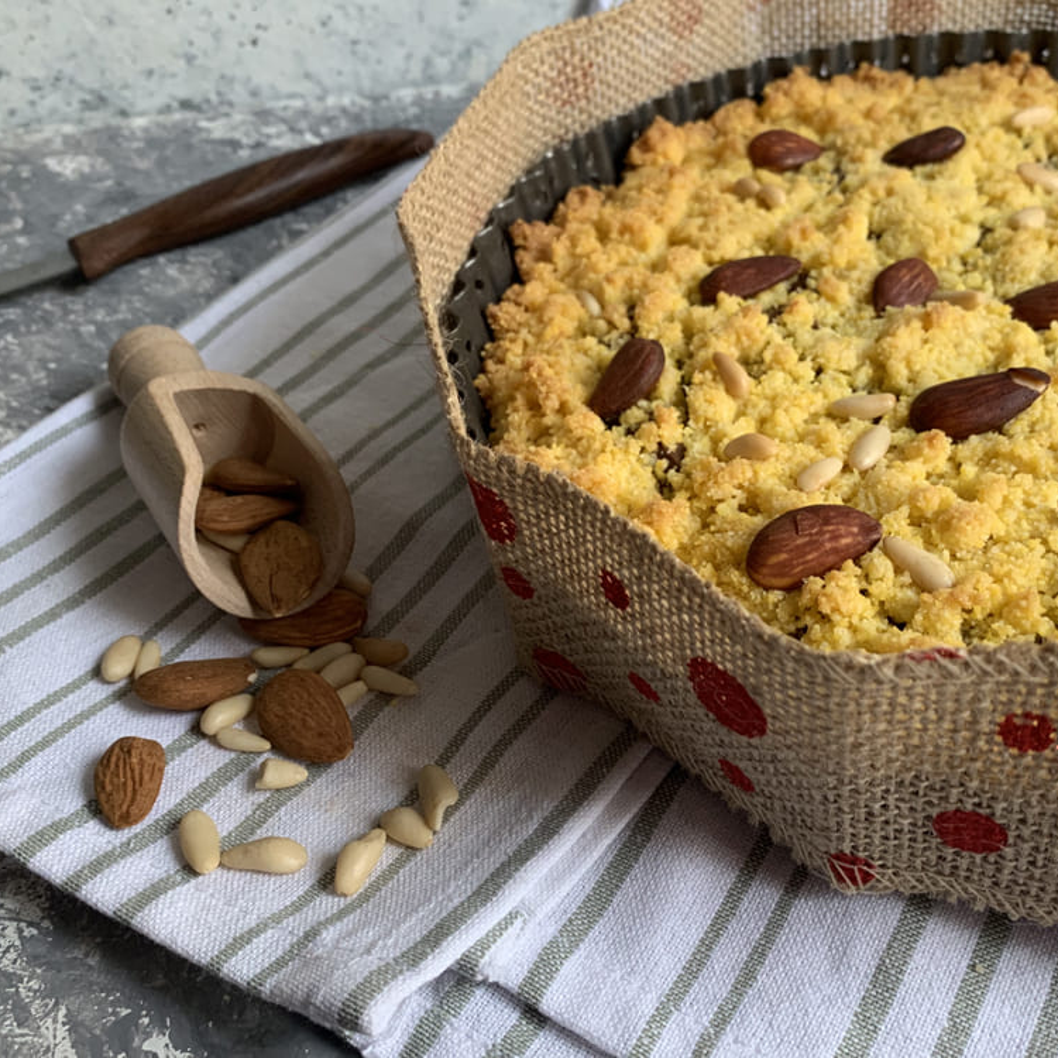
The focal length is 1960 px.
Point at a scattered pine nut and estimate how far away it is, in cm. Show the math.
Location: (267, 856)
Edge pixels: (222, 856), (309, 856)
Apparent size = 309 - 222 = 87 px
Real size ≈ 1.5 cm
Depth = focal length · real size / apparent size = 1960 · 1.5 / 87 = 33.8 cm
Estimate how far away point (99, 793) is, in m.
0.34
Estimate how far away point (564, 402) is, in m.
0.35
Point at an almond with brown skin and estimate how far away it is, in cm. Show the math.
Location: (976, 402)
Edge pixels: (907, 421), (1048, 382)
Apparent size = √((1048 - 907)² + (421 - 382)²) = 146 px
Real size ≈ 2.5 cm
Depth = focal length · real size / apparent size = 1960 · 2.5 / 146 = 33.6 cm
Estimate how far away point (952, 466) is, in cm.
33.1
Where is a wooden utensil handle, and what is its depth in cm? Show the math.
Location: (244, 196)
Edge pixels: (75, 258), (428, 134)
Apparent size = √((428 - 75)² + (258 - 134)²) = 374 px
Real size ≈ 9.0 cm
Depth = focal length · real size / apparent size = 1960 · 9.0 / 374 = 47.2 cm
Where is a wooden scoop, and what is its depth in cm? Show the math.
Location: (208, 436)
Edge pixels: (120, 337), (329, 588)
Apparent size = √((329 - 120)² + (588 - 337)²) = 327 px
Real size ≈ 6.2 cm
Depth = focal length · real size / apparent size = 1960 · 6.2 / 327 = 37.2 cm
